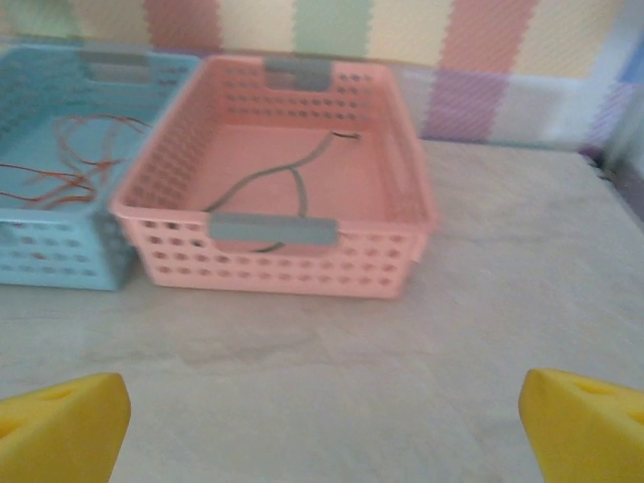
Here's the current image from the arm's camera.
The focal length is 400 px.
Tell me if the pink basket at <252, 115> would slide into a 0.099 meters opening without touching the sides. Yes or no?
no

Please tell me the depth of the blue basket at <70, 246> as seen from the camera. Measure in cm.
26.1 centimeters from the camera.

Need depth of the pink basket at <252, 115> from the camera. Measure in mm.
Roughly 485 millimeters.

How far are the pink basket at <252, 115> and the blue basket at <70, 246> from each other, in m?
Somewhere around 0.287 meters.

